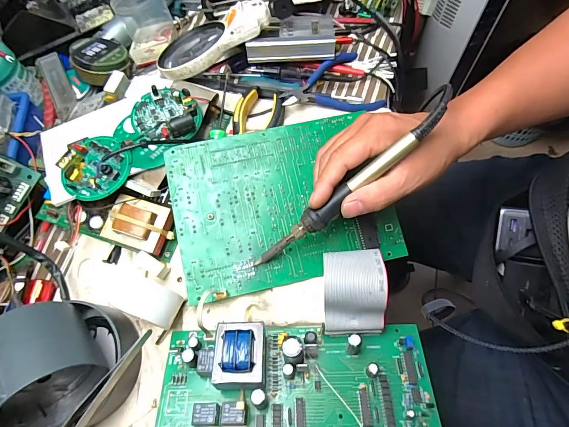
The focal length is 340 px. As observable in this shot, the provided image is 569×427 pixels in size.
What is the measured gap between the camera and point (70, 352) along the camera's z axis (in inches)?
10.35

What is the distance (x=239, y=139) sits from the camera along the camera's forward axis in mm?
358

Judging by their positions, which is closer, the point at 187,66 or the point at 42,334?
the point at 42,334

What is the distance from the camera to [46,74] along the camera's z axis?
44.5cm

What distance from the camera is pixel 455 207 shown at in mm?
491

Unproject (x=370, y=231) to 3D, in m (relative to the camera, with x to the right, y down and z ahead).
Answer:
(0.086, 0.018, 0.346)

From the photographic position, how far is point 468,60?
748mm

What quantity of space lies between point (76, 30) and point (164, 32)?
13.3 centimetres

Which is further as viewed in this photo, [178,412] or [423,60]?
[423,60]

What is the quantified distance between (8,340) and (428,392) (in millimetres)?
330

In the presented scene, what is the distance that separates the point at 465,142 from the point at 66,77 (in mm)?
474

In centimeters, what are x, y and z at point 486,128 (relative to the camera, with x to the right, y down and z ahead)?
(17.8, -7.5, 30.4)

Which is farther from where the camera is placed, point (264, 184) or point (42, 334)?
point (264, 184)

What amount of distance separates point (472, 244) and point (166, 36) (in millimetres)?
503

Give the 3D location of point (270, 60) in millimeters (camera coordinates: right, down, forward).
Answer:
(-17, -183, 412)

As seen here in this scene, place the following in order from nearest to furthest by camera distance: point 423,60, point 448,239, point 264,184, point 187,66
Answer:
1. point 264,184
2. point 187,66
3. point 448,239
4. point 423,60

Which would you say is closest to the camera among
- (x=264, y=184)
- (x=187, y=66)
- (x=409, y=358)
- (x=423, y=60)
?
(x=409, y=358)

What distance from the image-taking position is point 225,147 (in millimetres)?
356

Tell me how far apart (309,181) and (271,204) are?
0.05 metres

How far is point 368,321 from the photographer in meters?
0.30

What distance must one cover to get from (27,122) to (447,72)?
2.543 feet

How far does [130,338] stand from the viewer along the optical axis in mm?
324

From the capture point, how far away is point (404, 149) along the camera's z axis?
0.908 ft
